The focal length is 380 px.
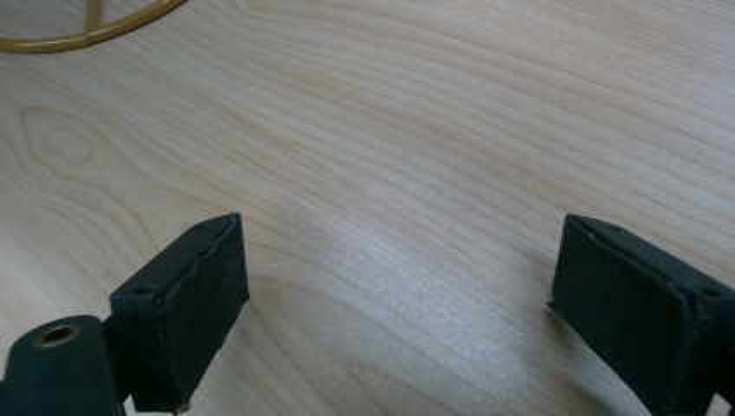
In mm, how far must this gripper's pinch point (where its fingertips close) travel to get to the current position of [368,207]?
14

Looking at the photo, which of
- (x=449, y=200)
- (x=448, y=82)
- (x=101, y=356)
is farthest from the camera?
(x=448, y=82)

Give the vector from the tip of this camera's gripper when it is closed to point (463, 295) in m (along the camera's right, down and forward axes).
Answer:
(0.019, 0.018, -0.005)

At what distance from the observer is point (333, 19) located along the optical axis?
161mm

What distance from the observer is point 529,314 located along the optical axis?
103 millimetres

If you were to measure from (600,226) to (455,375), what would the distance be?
0.052 meters

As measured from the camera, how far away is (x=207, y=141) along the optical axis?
0.453 feet

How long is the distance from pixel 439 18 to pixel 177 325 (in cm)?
14.9

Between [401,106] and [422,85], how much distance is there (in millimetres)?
12

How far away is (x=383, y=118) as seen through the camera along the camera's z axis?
0.136m

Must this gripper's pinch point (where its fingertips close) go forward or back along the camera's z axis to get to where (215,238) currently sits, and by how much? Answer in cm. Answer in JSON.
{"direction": "back", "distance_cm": 3.3}

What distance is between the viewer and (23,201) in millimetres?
133

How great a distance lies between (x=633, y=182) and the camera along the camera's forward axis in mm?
117

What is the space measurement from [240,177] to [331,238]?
0.133ft

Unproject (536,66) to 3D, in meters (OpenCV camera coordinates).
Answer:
(0.064, -0.053, 0.141)

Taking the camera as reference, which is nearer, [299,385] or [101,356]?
[101,356]

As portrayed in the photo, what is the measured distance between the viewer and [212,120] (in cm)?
14.2

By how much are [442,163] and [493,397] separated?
0.231 feet

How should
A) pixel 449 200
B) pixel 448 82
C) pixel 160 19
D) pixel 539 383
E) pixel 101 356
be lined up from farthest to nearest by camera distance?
pixel 160 19 > pixel 448 82 > pixel 449 200 > pixel 539 383 > pixel 101 356

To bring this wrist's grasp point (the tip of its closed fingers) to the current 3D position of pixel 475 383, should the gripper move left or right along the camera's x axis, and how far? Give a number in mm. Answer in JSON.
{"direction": "right", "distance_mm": 19}

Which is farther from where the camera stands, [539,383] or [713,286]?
[539,383]

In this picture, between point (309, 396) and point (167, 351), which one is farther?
point (309, 396)

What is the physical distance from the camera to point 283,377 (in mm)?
102

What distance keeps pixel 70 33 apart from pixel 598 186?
229mm

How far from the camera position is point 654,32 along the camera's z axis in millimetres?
143

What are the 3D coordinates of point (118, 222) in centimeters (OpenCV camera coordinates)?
(-8.4, 0.5, 12.6)

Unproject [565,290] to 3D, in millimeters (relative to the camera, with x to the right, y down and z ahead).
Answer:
(48, 20, 91)
